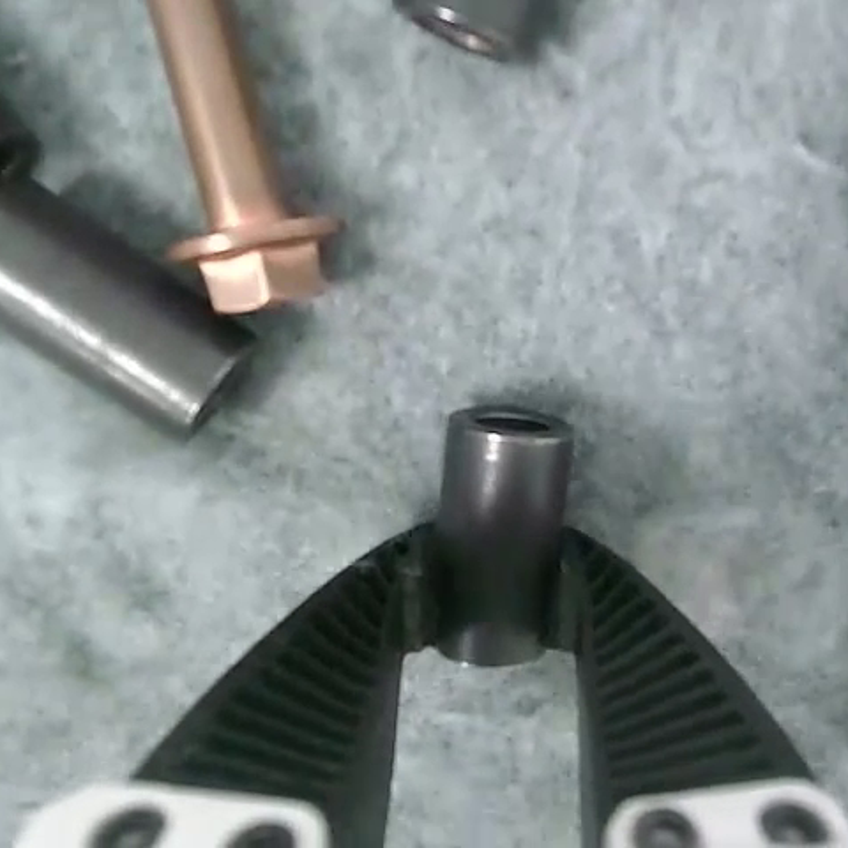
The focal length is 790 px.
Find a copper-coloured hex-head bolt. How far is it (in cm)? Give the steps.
Pixel: (260, 260)
Opposite edges: (238, 37), (261, 308)
Apparent size = √((261 - 238)² + (308 - 37)²) = 272 px
Actual size ≈ 3.3 cm
Depth = focal length · actual size / apparent size = 790 · 3.3 / 272 = 9.6 cm
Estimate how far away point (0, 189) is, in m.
0.095
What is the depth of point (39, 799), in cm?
12.8
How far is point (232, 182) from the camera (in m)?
0.096
